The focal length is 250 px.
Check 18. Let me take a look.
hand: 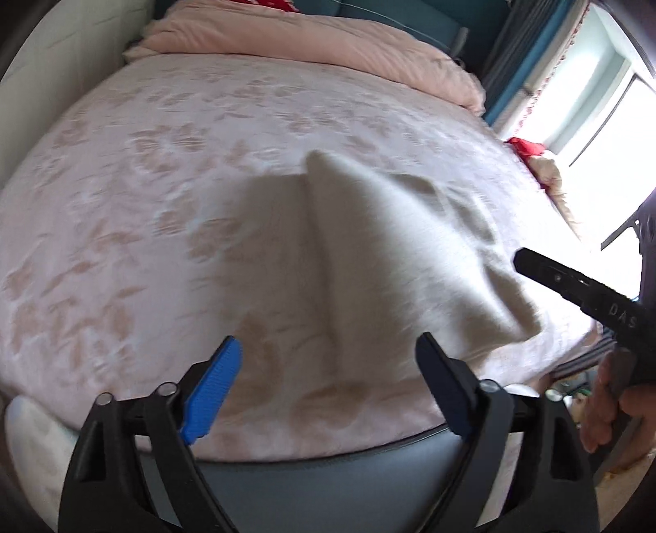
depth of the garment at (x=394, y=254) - 0.195 meters
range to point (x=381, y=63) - 0.774 meters
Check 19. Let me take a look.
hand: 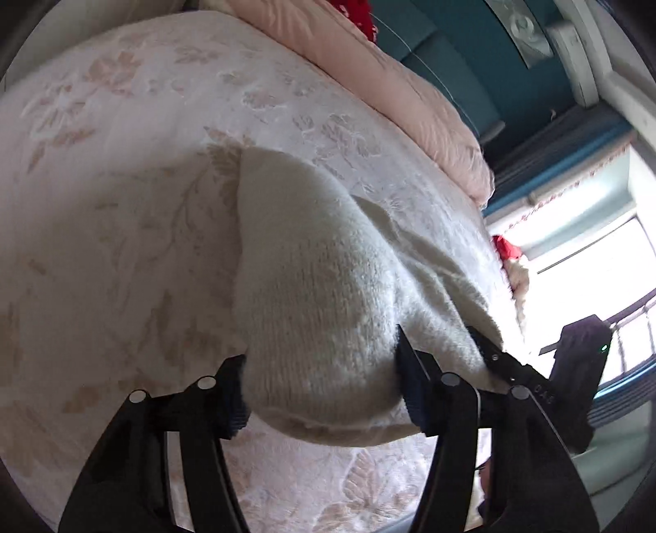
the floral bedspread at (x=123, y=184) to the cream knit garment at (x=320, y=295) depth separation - 0.031 meters
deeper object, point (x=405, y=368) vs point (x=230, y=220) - point (x=230, y=220)
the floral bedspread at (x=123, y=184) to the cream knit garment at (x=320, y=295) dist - 0.172 meters
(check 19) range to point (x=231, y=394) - 0.075 meters
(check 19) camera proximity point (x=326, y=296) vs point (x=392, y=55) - point (x=326, y=296)
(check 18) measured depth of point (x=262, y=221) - 0.257 meters
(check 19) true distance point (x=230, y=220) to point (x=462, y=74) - 1.939 meters
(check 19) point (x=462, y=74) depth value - 1.181 meters
